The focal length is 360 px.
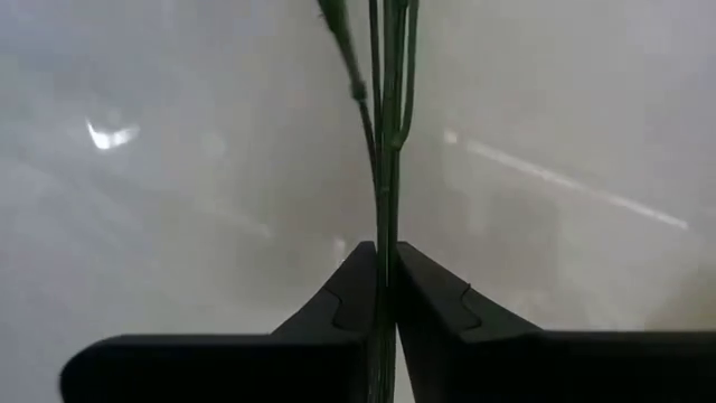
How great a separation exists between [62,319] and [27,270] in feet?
0.088

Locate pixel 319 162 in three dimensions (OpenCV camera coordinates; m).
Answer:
(-0.014, -0.014, 0.139)

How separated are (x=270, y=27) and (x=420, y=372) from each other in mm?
125

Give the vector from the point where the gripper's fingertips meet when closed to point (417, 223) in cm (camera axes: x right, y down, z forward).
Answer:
(1.2, -1.0, 2.7)

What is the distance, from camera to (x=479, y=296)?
7.2cm

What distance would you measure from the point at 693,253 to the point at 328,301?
133mm

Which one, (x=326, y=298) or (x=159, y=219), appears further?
(x=159, y=219)

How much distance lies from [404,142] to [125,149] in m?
0.113

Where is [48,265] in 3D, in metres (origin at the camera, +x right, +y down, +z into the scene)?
(-0.136, 0.029, 0.160)

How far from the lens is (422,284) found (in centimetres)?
7.7

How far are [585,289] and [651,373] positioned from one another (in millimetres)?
110

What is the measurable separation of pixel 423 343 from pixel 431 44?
0.101m

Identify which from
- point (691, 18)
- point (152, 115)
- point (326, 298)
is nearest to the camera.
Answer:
point (326, 298)

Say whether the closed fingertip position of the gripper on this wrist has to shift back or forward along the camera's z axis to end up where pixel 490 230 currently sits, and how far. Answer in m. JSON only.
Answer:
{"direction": "forward", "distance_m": 0.024}

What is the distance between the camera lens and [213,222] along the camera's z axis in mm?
147

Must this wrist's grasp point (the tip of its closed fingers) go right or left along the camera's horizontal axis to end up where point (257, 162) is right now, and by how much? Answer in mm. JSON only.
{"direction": "left", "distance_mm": 49}

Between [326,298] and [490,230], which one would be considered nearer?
[326,298]

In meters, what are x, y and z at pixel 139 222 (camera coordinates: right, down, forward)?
(-0.091, 0.009, 0.152)

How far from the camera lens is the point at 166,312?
155mm

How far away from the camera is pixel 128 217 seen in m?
0.152

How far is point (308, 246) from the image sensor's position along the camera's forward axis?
0.143 m

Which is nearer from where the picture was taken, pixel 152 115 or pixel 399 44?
pixel 399 44

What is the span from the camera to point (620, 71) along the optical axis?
12.1cm

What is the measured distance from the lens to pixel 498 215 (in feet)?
0.433

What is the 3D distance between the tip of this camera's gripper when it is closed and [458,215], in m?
0.039

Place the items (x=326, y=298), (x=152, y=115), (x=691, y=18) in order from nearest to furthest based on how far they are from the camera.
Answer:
1. (x=326, y=298)
2. (x=691, y=18)
3. (x=152, y=115)

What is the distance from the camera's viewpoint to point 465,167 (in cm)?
13.2
